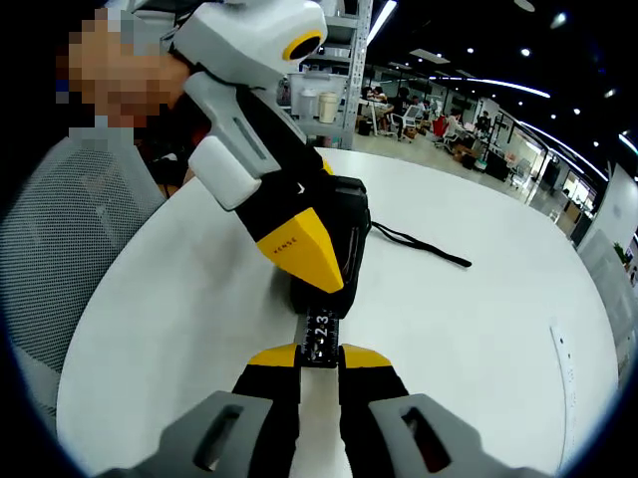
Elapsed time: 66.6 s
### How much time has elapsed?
66.6 s

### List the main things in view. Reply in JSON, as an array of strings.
["white table", "gripper jaws", "hand-held white, black and yellow device", "black strap", "mesh chair", "metal shelving", "people in the background", "ceiling lights"]

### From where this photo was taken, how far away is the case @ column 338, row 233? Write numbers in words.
one hundred twenty-four millimetres

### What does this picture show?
A gripper's yellow-tipped jaws close on a small black piece at a white round-edged table, next to a white, black and yellow device, with an open office behind.

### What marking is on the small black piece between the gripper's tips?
It has white digits on it, including a 2 and a 3.

